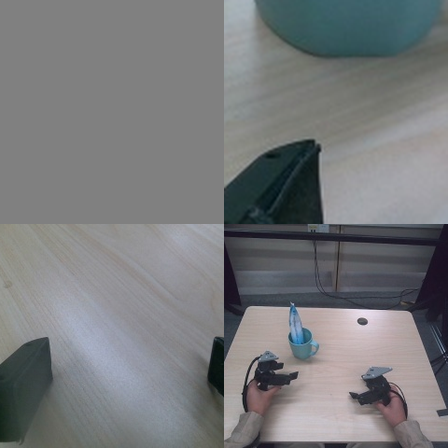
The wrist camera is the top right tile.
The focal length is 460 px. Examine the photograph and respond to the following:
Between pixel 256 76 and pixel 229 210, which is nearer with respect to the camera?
pixel 229 210

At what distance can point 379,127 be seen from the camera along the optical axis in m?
0.153

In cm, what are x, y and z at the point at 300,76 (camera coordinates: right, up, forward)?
(-1.1, 1.2, 16.5)

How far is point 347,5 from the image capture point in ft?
0.488

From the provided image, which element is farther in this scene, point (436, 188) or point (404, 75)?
point (404, 75)

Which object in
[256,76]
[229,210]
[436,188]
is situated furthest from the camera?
[256,76]

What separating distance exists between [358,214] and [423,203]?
0.020 meters

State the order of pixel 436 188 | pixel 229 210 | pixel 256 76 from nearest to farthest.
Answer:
pixel 229 210, pixel 436 188, pixel 256 76

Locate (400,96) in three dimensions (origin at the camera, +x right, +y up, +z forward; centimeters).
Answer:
(2.3, 0.6, 16.1)

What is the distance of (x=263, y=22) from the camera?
18.1 cm

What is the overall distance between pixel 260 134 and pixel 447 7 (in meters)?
0.095

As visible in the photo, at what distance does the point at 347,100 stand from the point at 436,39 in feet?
0.156

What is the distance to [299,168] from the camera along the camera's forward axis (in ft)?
0.293

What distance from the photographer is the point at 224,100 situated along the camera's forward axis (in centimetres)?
15.9

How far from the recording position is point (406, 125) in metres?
0.154

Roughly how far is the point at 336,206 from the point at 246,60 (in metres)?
0.064

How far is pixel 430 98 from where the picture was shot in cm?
16.1

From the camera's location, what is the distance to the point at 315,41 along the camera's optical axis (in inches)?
6.48

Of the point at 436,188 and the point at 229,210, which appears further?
the point at 436,188

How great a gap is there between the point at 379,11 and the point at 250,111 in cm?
5.2

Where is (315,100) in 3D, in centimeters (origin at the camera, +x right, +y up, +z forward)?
(-0.6, 0.4, 16.0)

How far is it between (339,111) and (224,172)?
0.040 metres

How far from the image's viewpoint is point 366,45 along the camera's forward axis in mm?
165
